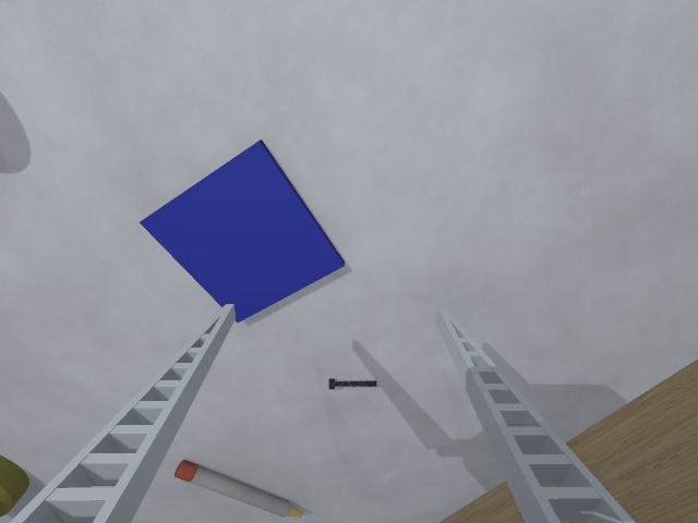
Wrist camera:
The tile at (245,234) sits eighteen centimetres from the camera.
Of the bolt at (352,384) and the marker at (236,489), the more remote from the camera is the marker.
The estimated depth of pixel (237,162) from the camera is sixteen centimetres.
The camera is separated from pixel (432,186) by seventeen centimetres.
The depth of pixel (422,126) is sixteen centimetres.
Straight-line distance, the marker at (236,489) to the tile at (245,234): twenty-six centimetres.
